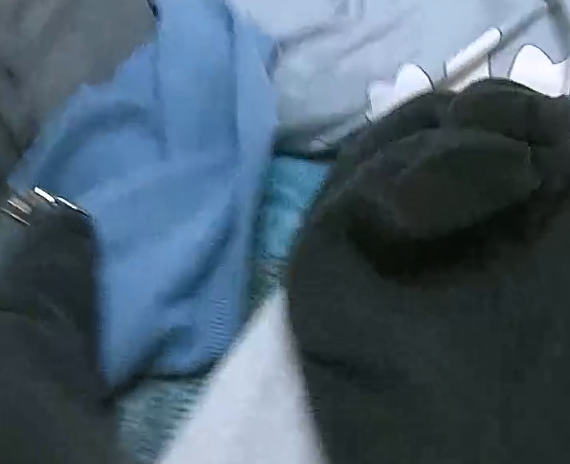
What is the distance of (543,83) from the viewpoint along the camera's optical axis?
0.179 meters

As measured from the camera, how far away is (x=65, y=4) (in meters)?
0.226

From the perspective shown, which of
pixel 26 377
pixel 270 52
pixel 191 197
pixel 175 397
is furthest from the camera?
pixel 270 52

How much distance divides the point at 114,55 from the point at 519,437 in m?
0.217

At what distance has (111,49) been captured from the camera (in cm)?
21.0

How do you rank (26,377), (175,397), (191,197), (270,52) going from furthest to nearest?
1. (270,52)
2. (191,197)
3. (175,397)
4. (26,377)

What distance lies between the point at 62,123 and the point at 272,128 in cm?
8.7

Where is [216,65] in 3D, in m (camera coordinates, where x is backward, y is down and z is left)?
(-0.206, -0.073, 0.031)

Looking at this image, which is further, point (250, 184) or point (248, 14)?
point (248, 14)

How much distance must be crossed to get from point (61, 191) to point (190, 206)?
0.058 m

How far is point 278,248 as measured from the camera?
0.605 ft

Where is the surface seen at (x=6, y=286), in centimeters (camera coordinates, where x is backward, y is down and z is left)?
(-13.0, 1.0, 8.3)

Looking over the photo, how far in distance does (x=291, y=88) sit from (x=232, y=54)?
0.101 ft

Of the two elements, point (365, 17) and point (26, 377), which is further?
point (365, 17)

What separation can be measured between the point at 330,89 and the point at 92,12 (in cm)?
12.9

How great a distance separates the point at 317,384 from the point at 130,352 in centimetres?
6.6

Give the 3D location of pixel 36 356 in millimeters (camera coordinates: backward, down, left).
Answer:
(-130, 31, 75)

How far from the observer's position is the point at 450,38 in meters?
0.201

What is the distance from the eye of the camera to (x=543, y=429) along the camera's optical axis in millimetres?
107

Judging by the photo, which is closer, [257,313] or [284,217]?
[257,313]

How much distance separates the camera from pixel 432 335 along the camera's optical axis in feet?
0.401

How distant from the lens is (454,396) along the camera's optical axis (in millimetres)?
112

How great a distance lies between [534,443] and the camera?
10.4cm
